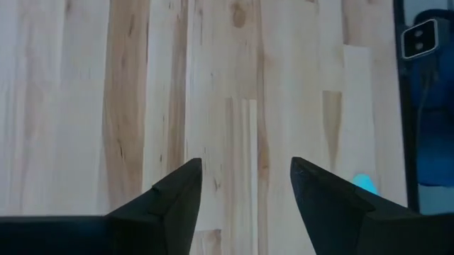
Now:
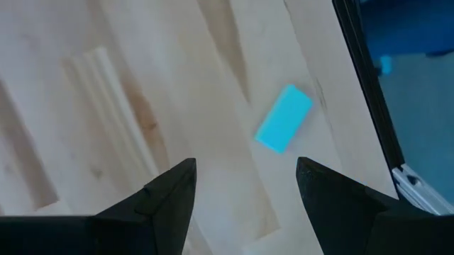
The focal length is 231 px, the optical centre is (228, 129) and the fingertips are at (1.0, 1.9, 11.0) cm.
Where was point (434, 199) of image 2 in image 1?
out of view
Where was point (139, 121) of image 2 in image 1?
[258, 160]
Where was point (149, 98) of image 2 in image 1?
[270, 145]
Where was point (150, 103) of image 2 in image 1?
[269, 149]
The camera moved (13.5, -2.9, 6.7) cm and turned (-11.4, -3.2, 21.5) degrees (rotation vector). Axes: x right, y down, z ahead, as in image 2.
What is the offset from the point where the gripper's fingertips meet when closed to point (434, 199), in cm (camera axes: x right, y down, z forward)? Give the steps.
In image 1: out of view, so can't triangulate
Depth: about 23.7 cm
Right of the camera: about 21.5 cm
Down from the camera: about 7.3 cm
From the fingertips = (right, down, depth) - fingertips = (21.5, 7.3, 23.7) - (1.0, 1.9, 11.0) = (20.5, 5.4, 12.7) cm
Between the fingers? no
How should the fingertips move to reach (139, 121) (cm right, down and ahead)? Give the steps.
In image 1: (258, 160)
Lens distortion: small
Without the rotation = (258, 160) rotated by (11.4, 3.2, -21.5) degrees = (272, 99)
Shift in x = 272 - 139 = 133 px
Pixels from centre = 272 - 228 = 44 px
Depth = (focal length * move right - pixels from centre * move ahead) / shift = (231 * 13.5 - 44 * 6.7) / 133 = (3118.5 - 294.8) / 133 = 2823.7 / 133 = 21.2 cm
Right of the camera = (x - centre x) * depth / focal length = (139 - 228) * 21.2 / 231 = -8.2 cm
Down from the camera = (y - centre y) * depth / focal length = (121 - 129) * 21.2 / 231 = -0.7 cm
From the fingertips = (right, down, depth) - fingertips = (-8.2, -0.7, 21.2) - (1.0, 1.9, 11.0) = (-9.2, -2.6, 10.2) cm
Between the fingers? no
